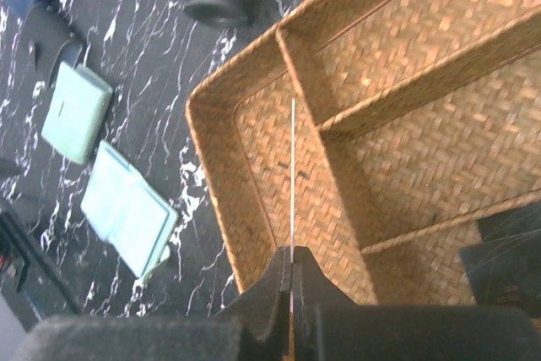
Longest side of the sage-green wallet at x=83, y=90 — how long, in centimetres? 11.1
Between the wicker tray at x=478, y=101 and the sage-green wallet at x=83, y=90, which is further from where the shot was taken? sage-green wallet
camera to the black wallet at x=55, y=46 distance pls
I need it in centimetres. 46.2
